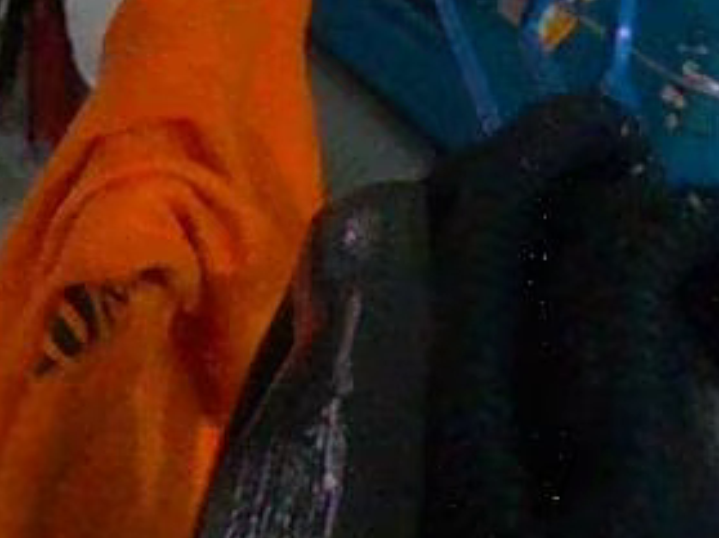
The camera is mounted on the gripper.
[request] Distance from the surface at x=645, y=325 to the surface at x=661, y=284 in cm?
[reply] Roughly 0.4 cm.
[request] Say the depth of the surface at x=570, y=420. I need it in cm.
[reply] Roughly 6.1 cm.
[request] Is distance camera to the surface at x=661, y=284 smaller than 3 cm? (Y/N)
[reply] N.
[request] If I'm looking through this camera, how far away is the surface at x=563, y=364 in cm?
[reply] Roughly 6.3 cm.
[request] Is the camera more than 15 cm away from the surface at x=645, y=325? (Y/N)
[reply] N.
